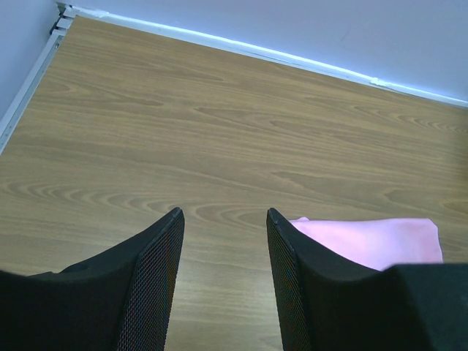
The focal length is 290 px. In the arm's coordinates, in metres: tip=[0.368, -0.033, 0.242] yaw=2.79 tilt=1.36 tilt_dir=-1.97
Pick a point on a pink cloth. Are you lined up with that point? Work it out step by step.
Pink cloth: at (381, 244)
Spot straight below the gripper: (192, 279)
Error right in the picture ≈ 0.268 m
Error up in the picture ≈ 0.054 m
Picture right, in the arm's axes = (cos(yaw), sin(yaw)) = (cos(2.79), sin(2.79)) = (-0.939, 0.344)
Picture up, in the arm's axes = (-sin(yaw), cos(yaw)) = (-0.344, -0.939)
Move = error right × picture right + error up × picture up = 0.268 × (-0.939, 0.344) + 0.054 × (-0.344, -0.939) = (-0.270, 0.041) m
Target = tip + move = (0.368, -0.033) + (-0.270, 0.041) = (0.098, 0.008) m
Distance to move = √((-0.270)² + 0.041²) = 0.273 m
Lined up (within 0.02 m)? 0.273 ≥ 0.02, so no
